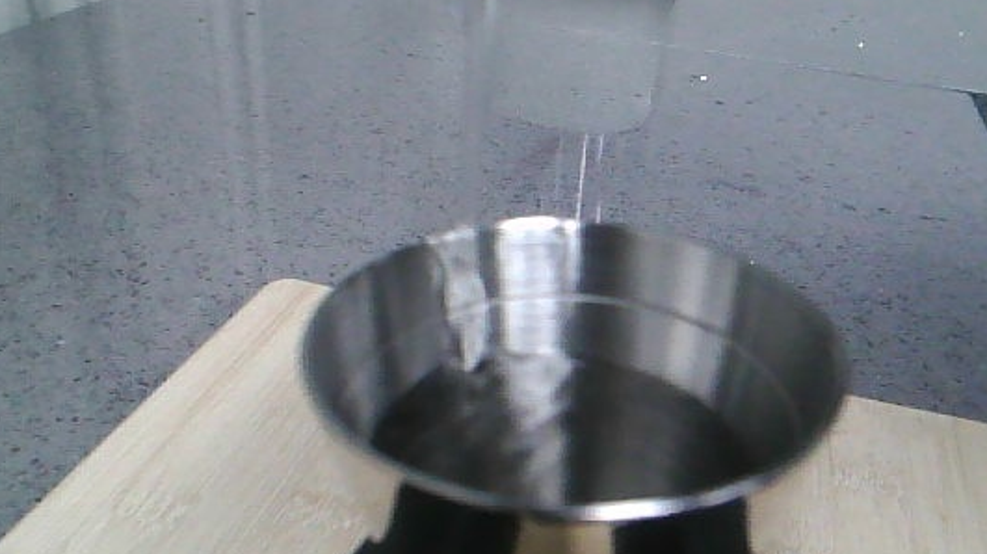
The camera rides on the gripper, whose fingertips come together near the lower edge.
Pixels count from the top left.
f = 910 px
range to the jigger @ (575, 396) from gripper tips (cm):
2.3
